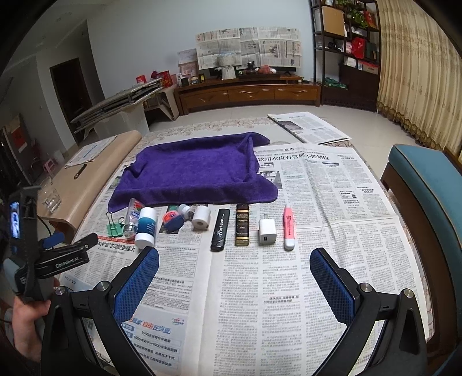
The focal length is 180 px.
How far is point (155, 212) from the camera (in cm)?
31.5
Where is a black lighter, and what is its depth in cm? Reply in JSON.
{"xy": [220, 229], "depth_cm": 28.5}
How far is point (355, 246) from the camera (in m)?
0.23
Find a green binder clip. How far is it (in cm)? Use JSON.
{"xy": [115, 228], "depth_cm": 30.5}
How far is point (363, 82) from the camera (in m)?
1.58
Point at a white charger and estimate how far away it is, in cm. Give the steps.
Location: (266, 236)
Endpoints: (267, 218), (268, 245)
Span in pixels = sqrt((268 - 267)**2 + (245 - 218)**2) = 27 px
Physical span ~ 4.2 cm
Distance from the camera = focal length * physical span / span in pixels = 180 * 4.2 / 27 = 28.0 cm
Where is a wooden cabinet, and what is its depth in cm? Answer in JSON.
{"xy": [248, 94], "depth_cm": 187.9}
